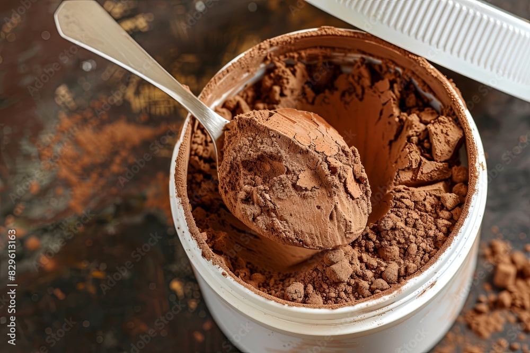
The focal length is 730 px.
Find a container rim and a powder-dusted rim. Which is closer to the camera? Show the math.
Container rim: at (368, 305), depth ≈ 23.8 cm
Powder-dusted rim: at (431, 82), depth ≈ 27.1 cm
Comparison: 23.8 < 27.1
Closer: container rim
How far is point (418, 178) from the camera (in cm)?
26.0
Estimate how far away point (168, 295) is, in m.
0.329
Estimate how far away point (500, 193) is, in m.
0.330
